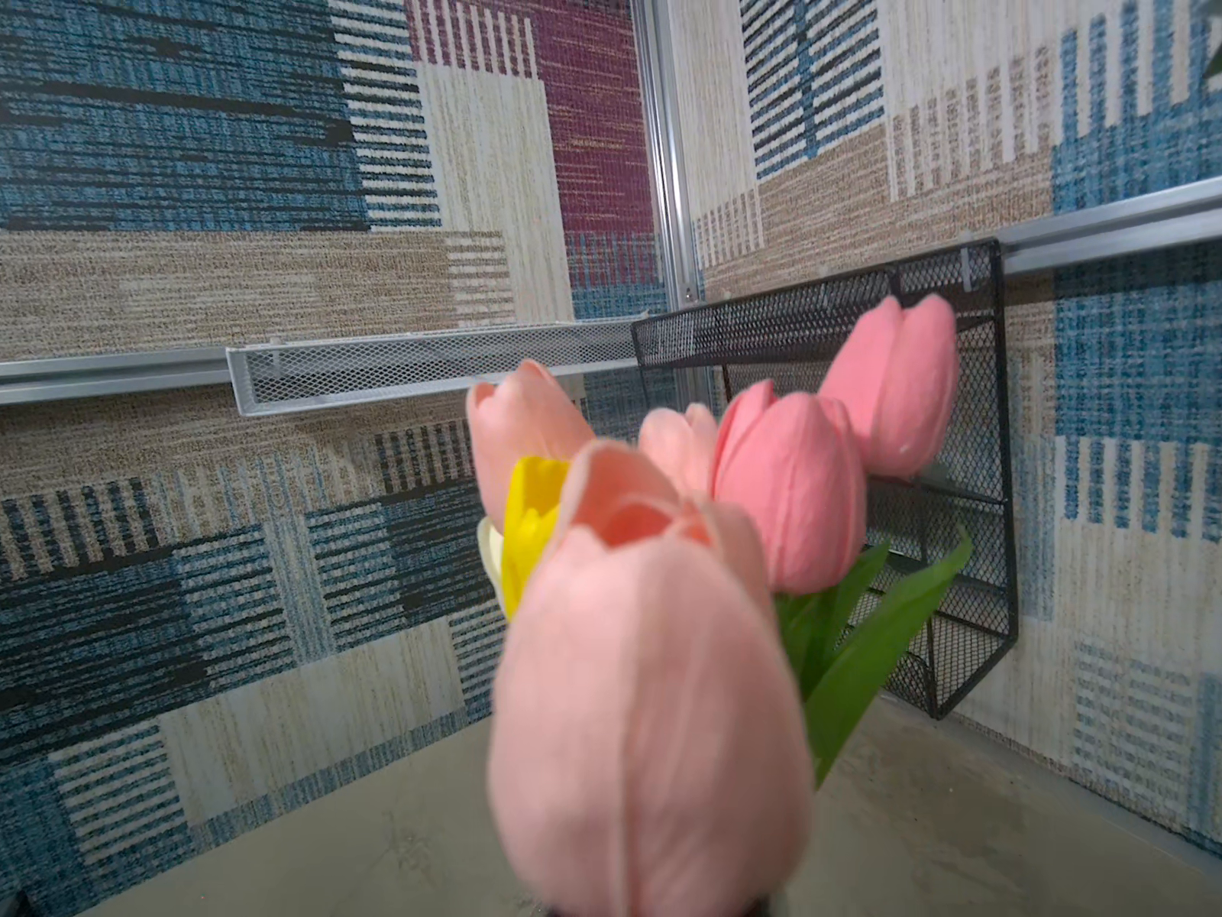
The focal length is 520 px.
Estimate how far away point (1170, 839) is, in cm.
35.2
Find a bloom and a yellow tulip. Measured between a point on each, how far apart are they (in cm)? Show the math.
Bloom: pixel (524, 418), depth ≈ 12.2 cm
Yellow tulip: pixel (535, 494), depth ≈ 10.4 cm
Gap in the image plane ≈ 1.7 cm
Depth gap = 12.2 - 10.4 = 1.8 cm
Straight-line distance = √(gap in the image plane² + depth gap²) = √(1.7² + 1.8²) = 2.5 cm
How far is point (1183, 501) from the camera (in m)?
0.339
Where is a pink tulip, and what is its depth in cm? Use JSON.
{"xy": [896, 364], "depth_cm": 12.3}
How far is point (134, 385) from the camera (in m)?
0.424
